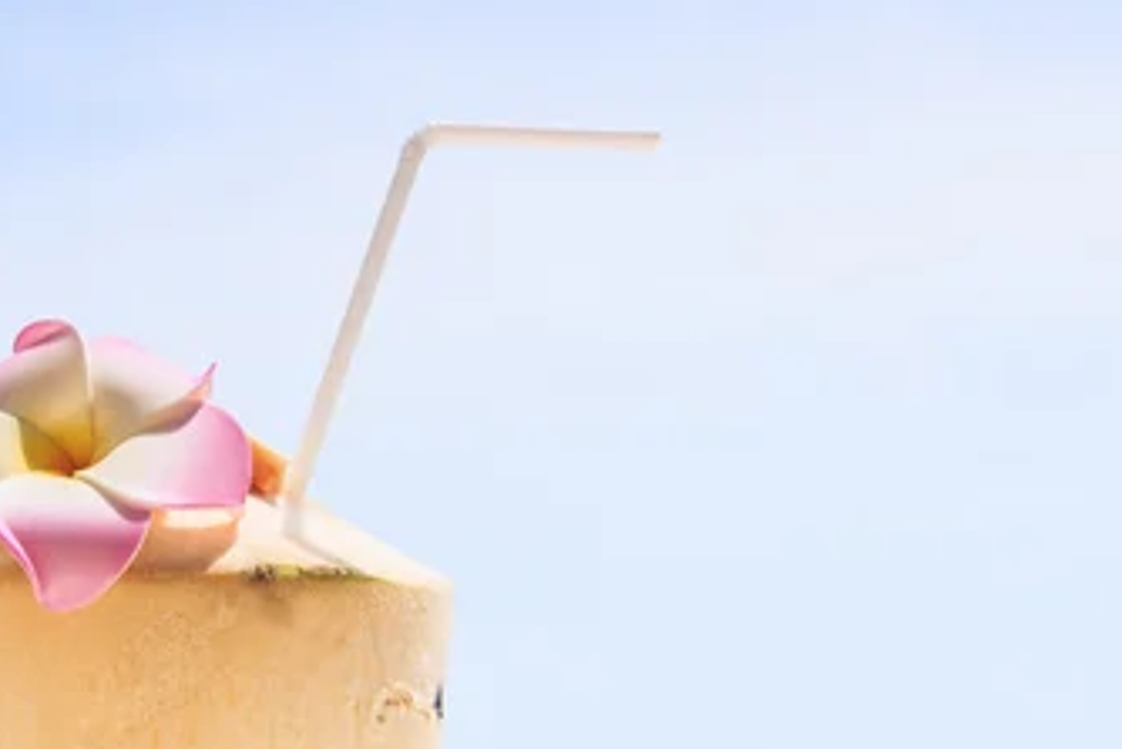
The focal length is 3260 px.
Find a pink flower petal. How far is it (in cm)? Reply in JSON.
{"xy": [179, 465], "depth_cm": 69.5}
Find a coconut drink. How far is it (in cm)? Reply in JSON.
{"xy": [142, 727], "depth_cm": 68.6}
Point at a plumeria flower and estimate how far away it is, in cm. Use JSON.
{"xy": [72, 458], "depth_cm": 71.5}
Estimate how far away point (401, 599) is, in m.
0.710
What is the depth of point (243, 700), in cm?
68.9
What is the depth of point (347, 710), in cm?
70.0
